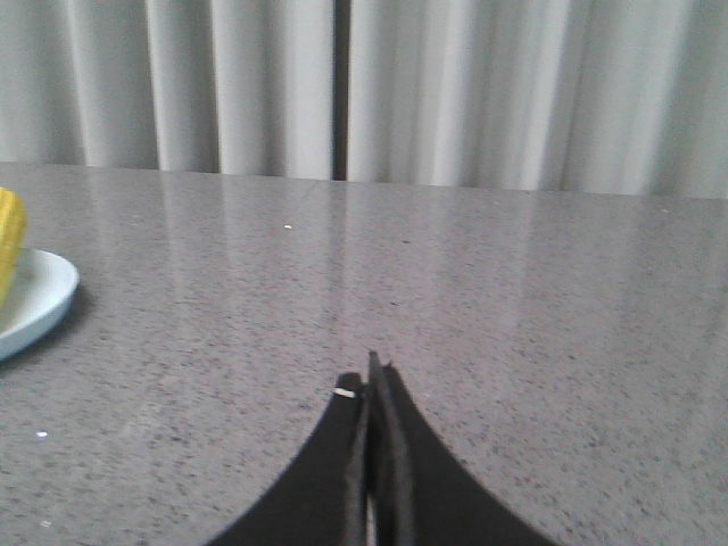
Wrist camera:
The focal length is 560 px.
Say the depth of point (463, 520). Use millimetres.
65 mm

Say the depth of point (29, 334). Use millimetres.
332 mm

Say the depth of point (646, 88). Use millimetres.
669 mm

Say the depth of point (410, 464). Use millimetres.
78 mm

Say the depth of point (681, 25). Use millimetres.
633 mm

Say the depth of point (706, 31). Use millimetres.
646 mm

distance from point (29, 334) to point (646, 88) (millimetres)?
678 mm

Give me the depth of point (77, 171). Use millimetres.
752 mm

